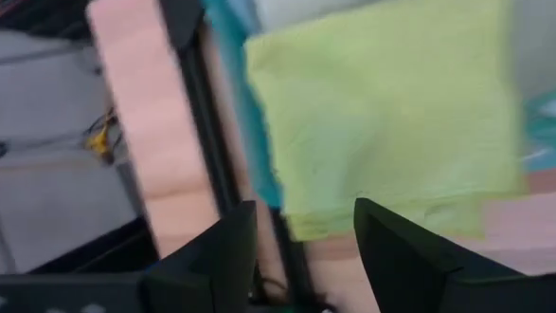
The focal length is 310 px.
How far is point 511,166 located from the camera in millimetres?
173

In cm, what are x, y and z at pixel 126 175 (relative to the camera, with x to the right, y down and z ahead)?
(-72.7, 9.3, 146.0)

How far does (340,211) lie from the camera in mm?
191

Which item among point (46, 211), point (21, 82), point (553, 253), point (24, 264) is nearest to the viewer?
point (553, 253)

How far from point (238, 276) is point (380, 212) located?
1.79 inches

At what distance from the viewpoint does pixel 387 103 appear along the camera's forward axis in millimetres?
187

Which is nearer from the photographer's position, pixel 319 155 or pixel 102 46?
pixel 319 155

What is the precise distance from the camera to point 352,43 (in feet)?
0.609

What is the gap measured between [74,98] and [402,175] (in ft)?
5.531

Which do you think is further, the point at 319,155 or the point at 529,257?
the point at 529,257

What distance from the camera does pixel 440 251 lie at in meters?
0.066

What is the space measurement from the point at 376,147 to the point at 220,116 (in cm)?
16.7

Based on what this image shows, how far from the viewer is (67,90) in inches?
57.77

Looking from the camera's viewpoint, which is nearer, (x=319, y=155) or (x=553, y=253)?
(x=319, y=155)

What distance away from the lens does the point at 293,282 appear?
0.968ft

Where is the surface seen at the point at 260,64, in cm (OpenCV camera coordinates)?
(-1.2, -6.1, 20.4)

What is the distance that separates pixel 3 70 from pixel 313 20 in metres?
2.063

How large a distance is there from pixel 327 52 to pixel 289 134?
0.055 m

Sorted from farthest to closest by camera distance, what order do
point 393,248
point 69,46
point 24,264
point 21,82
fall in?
point 24,264 > point 21,82 > point 69,46 > point 393,248

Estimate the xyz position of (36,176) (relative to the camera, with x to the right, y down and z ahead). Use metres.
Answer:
(-1.348, 0.114, 1.683)

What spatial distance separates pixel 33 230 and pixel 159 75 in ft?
6.734

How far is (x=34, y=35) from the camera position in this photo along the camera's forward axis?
3.899 ft

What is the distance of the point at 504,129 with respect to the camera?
174 millimetres
